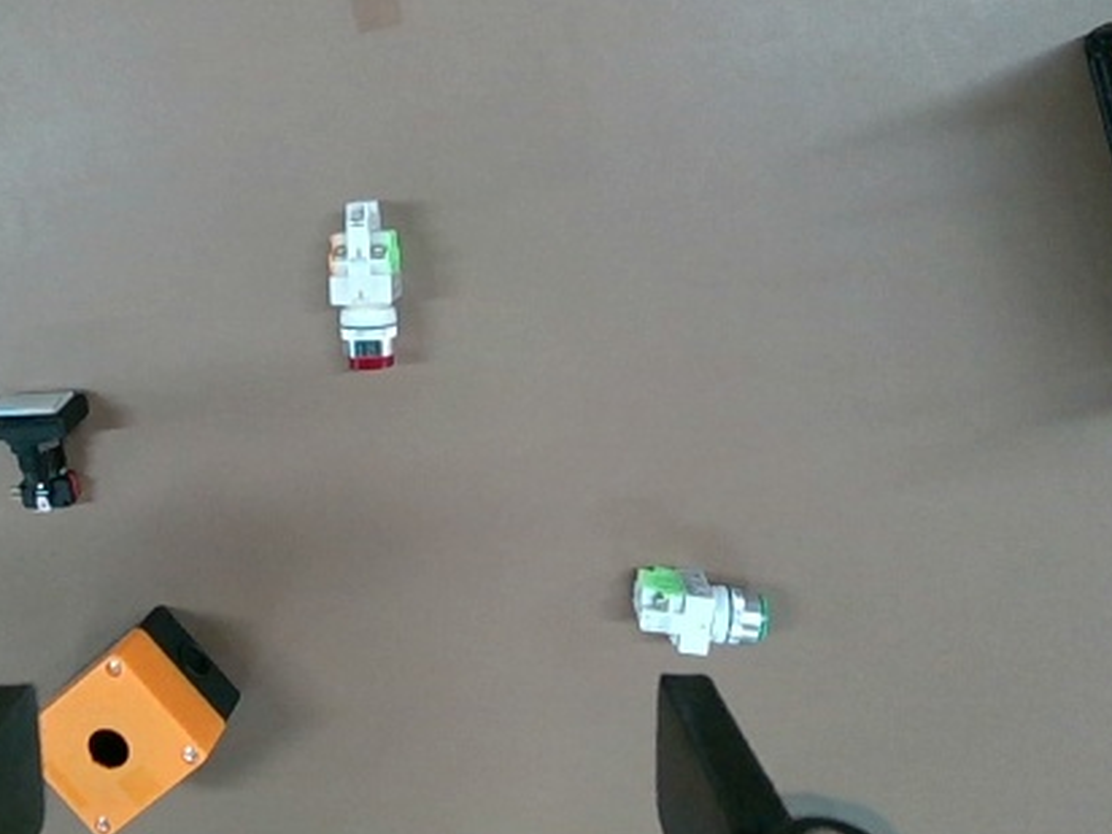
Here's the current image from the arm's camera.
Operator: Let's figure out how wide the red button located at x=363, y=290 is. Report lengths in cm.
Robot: Best guess: 4 centimeters.
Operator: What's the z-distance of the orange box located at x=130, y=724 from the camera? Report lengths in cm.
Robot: Roughly 52 centimeters.
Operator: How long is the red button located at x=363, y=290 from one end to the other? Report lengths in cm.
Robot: Probably 8 centimeters.
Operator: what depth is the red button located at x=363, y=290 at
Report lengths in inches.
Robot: Depth: 20 inches.
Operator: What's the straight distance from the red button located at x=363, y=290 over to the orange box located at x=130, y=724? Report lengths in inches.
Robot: 10 inches
